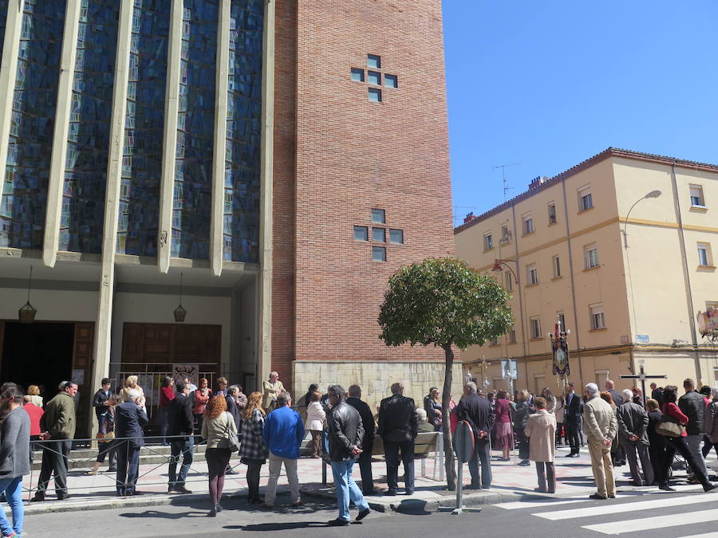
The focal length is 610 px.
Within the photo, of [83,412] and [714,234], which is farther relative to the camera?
[714,234]

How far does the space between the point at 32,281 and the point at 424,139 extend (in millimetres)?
12054

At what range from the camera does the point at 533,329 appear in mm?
31312

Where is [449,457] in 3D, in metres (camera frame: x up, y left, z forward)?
(-2.96, -1.42, 9.53)

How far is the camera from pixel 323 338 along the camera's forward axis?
15836mm

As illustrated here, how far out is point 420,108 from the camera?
60.6 ft

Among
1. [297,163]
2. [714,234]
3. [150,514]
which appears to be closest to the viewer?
[150,514]

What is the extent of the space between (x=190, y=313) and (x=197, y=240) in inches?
160

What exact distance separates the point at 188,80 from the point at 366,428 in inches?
434

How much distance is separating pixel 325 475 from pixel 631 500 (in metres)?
4.75

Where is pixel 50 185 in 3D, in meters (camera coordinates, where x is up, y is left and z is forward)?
(1.95, 7.19, 14.13)

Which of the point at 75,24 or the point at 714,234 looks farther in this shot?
the point at 714,234

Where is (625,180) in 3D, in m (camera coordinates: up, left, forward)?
(3.89, -11.71, 26.59)

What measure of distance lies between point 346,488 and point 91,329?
1278cm

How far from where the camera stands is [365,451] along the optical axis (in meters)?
9.18

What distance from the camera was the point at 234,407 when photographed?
12.2 meters

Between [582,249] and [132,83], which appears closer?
[132,83]

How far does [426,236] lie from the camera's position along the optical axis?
57.6ft

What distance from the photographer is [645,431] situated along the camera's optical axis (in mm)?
10227

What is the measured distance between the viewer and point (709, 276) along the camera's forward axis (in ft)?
89.7

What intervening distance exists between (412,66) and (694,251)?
55.4 feet

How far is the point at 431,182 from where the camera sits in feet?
59.1

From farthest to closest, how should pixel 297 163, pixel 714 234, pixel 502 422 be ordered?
1. pixel 714 234
2. pixel 297 163
3. pixel 502 422
